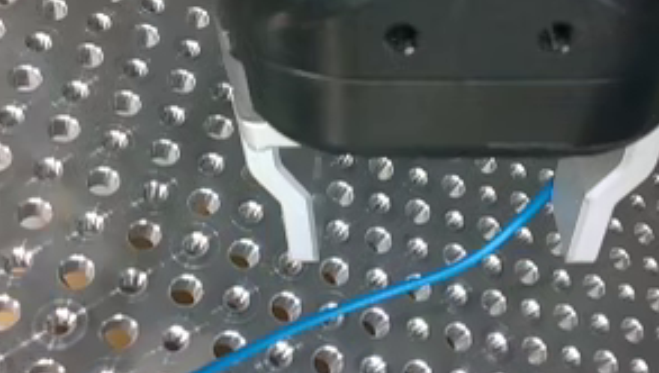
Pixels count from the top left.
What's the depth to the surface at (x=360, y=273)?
21.4 centimeters
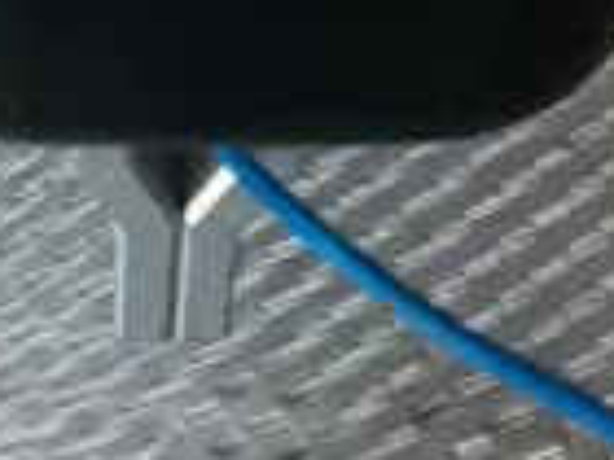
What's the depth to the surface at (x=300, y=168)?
45.1 centimeters
